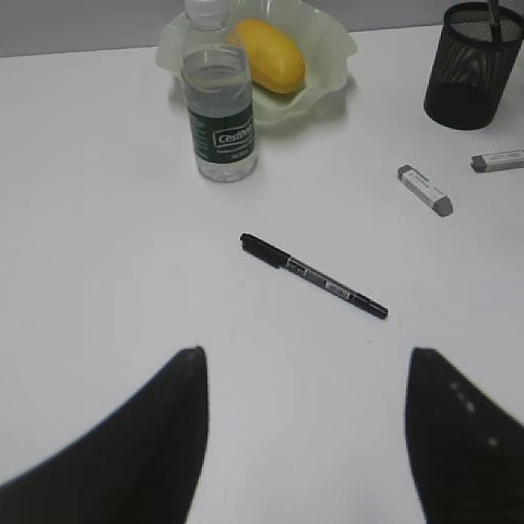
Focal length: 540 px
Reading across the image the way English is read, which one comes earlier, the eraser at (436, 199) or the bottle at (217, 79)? The bottle.
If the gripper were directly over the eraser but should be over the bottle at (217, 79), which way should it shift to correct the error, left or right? Left.
